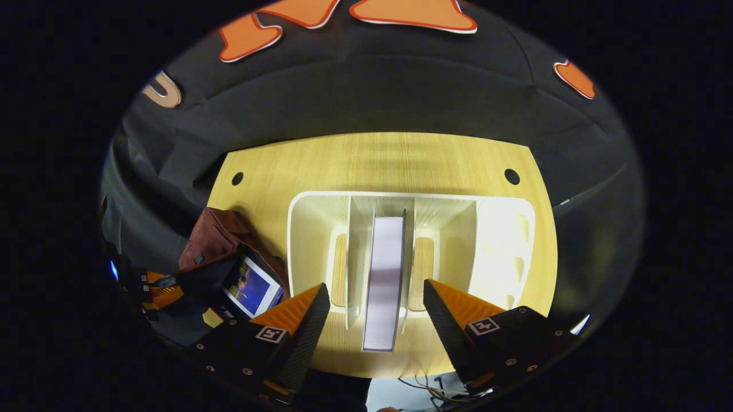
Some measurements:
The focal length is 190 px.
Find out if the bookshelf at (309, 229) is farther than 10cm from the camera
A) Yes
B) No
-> A)
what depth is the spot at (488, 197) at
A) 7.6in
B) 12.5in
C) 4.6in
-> A)
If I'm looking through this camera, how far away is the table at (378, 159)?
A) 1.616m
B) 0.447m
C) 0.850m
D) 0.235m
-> B)
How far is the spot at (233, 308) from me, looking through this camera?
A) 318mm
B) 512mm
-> A)
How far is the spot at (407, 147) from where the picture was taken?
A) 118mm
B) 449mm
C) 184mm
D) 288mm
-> B)
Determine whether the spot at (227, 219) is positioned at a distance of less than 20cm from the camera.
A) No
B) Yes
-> A)
